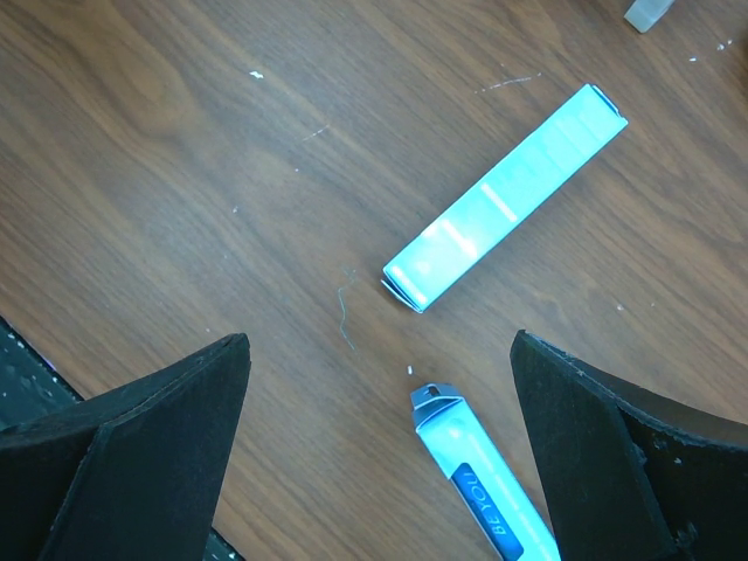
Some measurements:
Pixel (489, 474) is 38 mm above the table.
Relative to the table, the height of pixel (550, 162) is 38 mm.
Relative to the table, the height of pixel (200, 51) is 0 mm.
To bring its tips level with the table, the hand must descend 143 mm.
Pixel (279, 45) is 0 mm above the table.
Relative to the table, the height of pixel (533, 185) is 38 mm.
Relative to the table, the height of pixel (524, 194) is 38 mm.
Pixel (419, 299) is 38 mm above the table.
